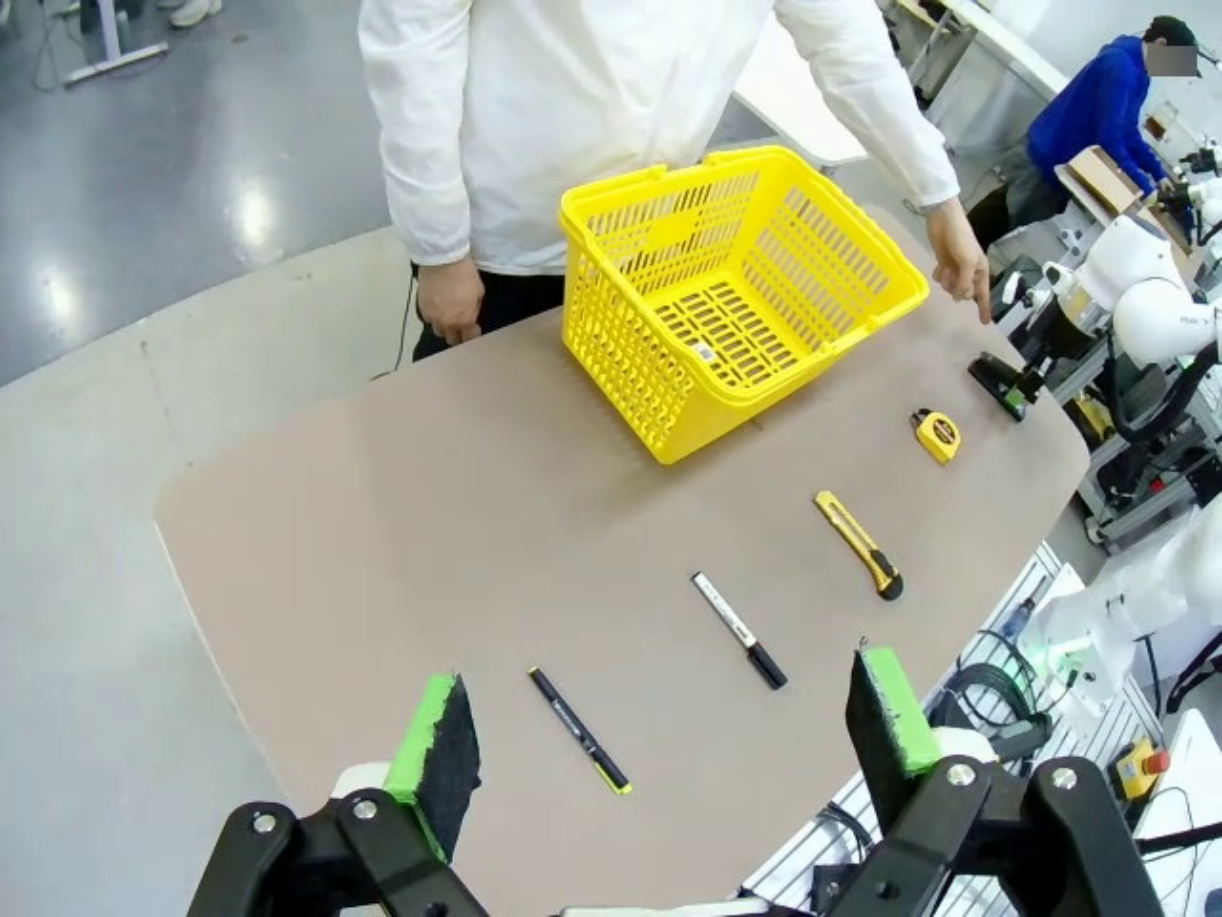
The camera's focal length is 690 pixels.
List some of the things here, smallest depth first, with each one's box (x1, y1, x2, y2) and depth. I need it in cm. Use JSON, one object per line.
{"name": "black marker", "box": [527, 667, 632, 795], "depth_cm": 54.9}
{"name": "black marker", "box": [691, 571, 787, 690], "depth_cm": 63.3}
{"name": "yellow utility knife", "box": [813, 491, 903, 602], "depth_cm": 71.2}
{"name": "red emergency stop button", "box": [1142, 751, 1170, 776], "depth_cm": 78.7}
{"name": "yellow plastic basket", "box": [561, 147, 928, 464], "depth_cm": 84.0}
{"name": "yellow tape measure", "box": [911, 409, 960, 464], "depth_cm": 84.2}
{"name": "cardboard box", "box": [1067, 145, 1144, 218], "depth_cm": 165.0}

